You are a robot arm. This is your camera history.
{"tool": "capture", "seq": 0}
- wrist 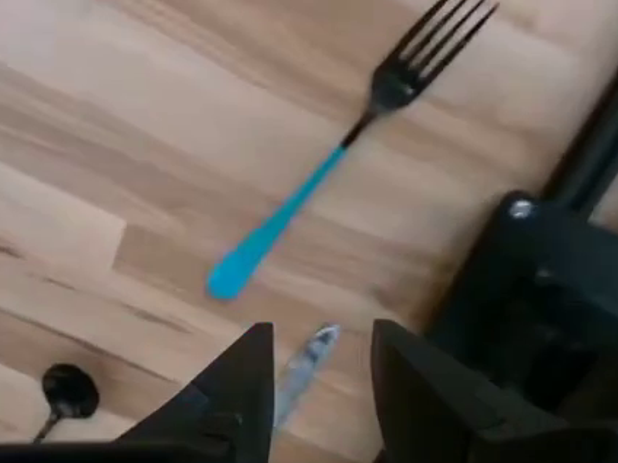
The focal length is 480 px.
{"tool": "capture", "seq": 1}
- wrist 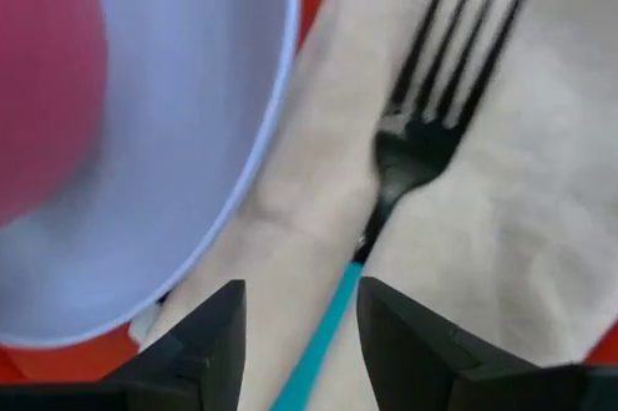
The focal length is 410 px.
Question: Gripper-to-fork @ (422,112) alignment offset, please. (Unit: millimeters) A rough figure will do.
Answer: right 41 mm; up 44 mm

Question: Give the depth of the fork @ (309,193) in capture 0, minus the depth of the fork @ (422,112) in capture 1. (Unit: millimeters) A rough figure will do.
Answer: 133 mm

